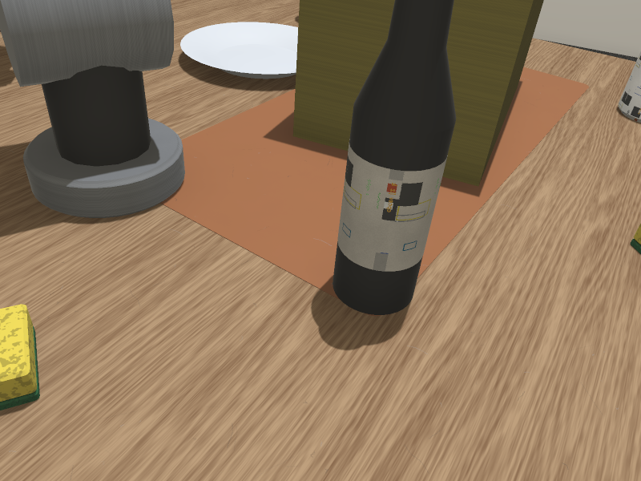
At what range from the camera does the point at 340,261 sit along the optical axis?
37.2cm

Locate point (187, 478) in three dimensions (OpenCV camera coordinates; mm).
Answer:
(-67, 120, 275)

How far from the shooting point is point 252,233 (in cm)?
44.1

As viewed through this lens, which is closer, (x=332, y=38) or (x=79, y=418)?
(x=79, y=418)

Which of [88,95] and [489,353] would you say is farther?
[88,95]

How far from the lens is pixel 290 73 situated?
2.208 feet

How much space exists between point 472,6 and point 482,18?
12 millimetres

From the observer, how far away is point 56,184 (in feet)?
1.38

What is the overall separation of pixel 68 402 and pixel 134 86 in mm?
243

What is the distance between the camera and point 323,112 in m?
0.55

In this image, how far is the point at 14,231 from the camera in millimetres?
421

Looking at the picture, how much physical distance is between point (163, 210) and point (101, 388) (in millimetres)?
182

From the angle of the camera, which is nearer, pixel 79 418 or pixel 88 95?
pixel 79 418

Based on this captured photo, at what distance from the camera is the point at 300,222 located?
0.46 meters

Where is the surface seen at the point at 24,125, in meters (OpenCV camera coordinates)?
(-0.304, -0.118, 0.558)

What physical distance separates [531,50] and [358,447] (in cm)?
79.8

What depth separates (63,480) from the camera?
0.27 m

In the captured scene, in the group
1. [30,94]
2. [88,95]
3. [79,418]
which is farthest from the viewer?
[30,94]

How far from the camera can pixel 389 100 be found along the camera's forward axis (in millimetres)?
292

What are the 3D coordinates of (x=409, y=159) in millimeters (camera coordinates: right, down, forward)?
(49, -45, 303)

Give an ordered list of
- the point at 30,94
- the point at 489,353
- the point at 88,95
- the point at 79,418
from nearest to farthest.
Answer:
the point at 79,418 → the point at 489,353 → the point at 88,95 → the point at 30,94

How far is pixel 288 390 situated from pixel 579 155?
0.45 m

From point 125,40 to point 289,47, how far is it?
1.458 ft
